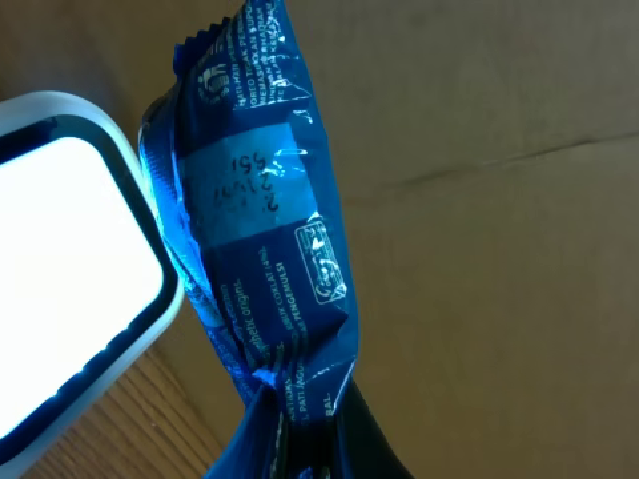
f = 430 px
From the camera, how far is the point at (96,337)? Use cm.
13.1 centimetres.
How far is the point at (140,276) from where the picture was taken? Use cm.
14.4 centimetres.
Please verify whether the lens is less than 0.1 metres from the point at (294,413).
Yes.
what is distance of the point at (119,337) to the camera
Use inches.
5.4 inches.
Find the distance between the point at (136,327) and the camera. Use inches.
5.6 inches.
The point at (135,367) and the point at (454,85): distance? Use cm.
22.8 centimetres.
